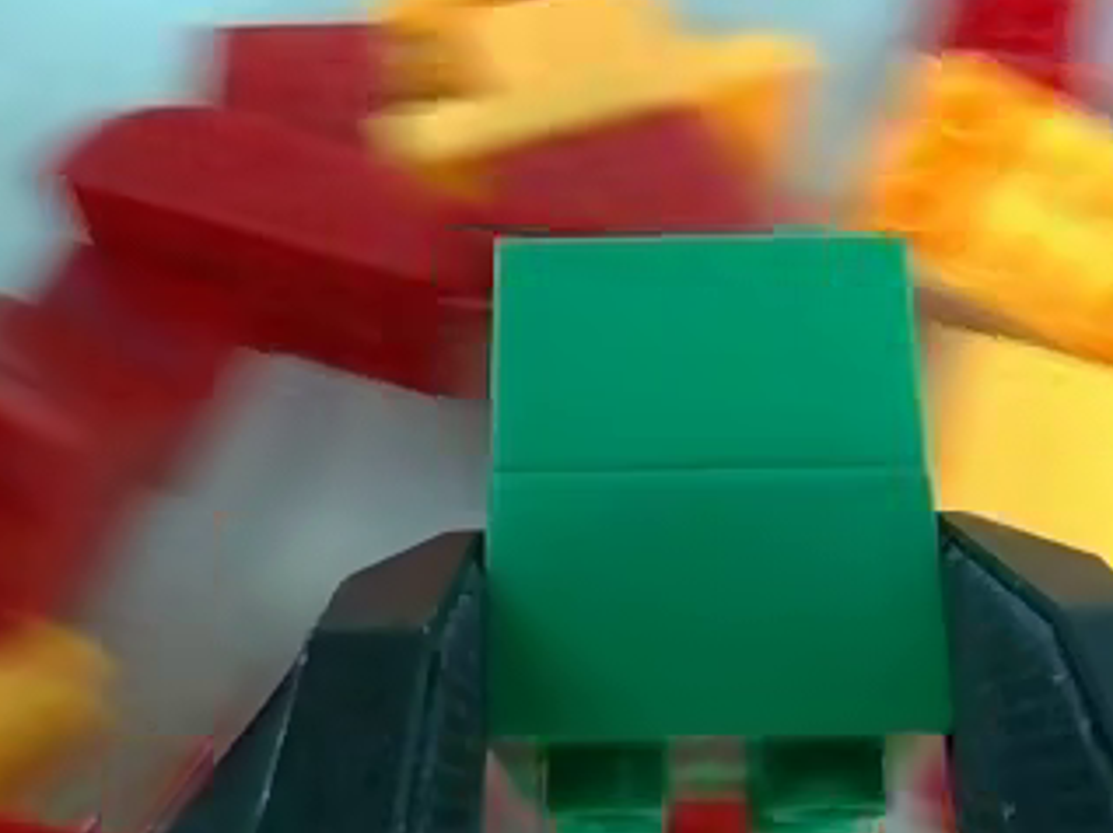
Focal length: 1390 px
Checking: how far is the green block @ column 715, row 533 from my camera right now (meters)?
0.096 meters

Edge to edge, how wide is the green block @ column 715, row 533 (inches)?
1.2 inches

